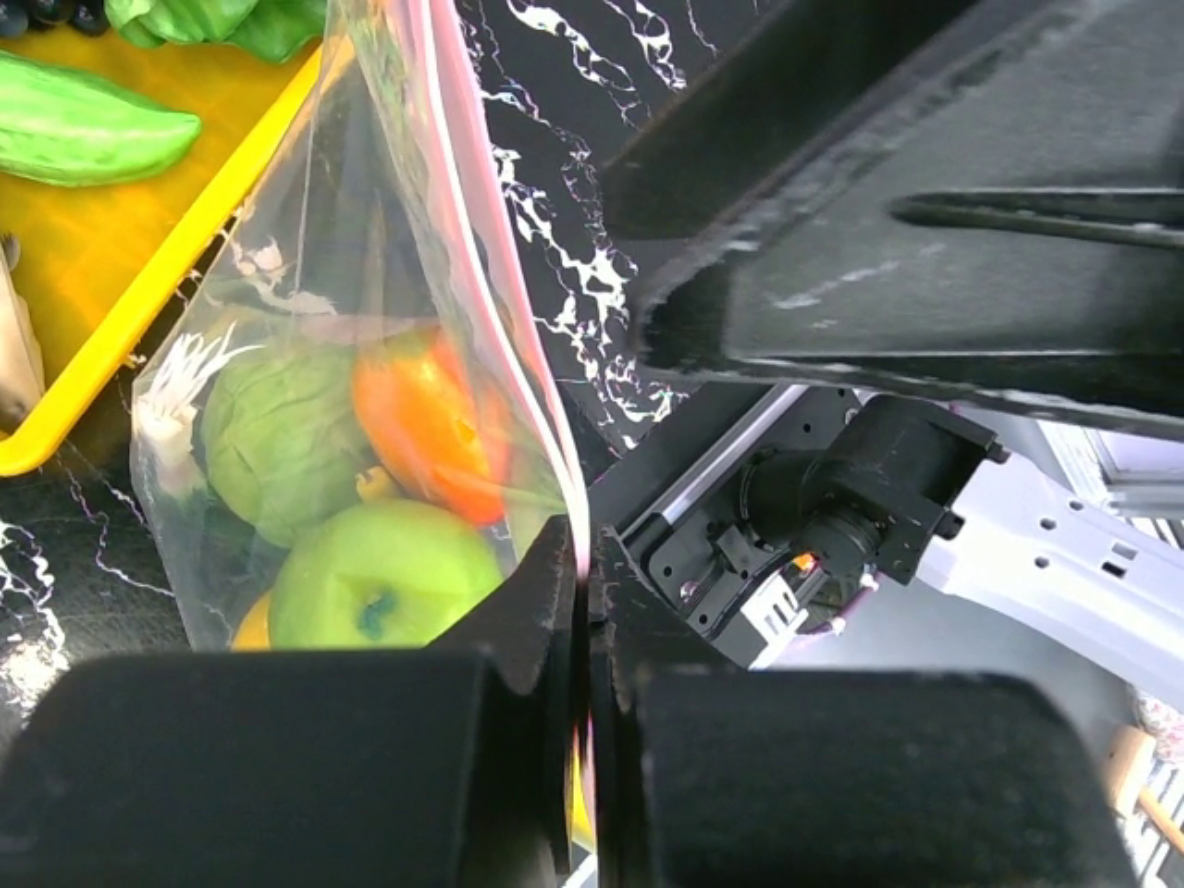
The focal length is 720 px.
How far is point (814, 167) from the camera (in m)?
0.080
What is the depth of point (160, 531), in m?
0.328
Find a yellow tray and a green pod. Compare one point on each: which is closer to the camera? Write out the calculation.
Yellow tray: at (108, 250), depth ~ 32.5 cm
Green pod: at (76, 128), depth ~ 28.3 cm
Comparison: 28.3 < 32.5
Closer to the camera: green pod
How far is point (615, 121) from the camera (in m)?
0.439
